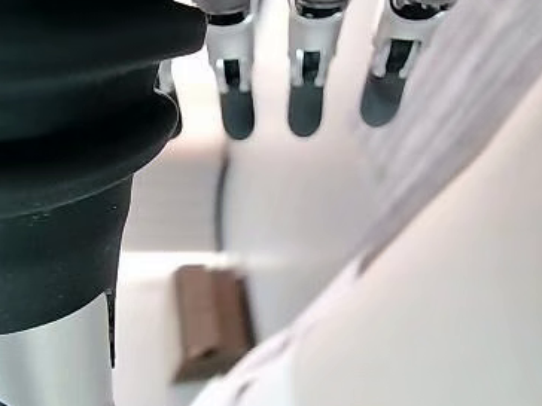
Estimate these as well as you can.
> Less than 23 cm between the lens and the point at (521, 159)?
no
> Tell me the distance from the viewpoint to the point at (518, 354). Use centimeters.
Somewhere near 36.9 cm.
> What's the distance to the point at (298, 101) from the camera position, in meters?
Estimated at 0.171 m.
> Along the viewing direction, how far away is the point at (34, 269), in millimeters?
Approximately 74 mm.
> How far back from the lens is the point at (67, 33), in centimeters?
The camera is 5.7 cm from the point at (67, 33).
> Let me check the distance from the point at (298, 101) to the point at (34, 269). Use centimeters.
Close to 11.8 cm.
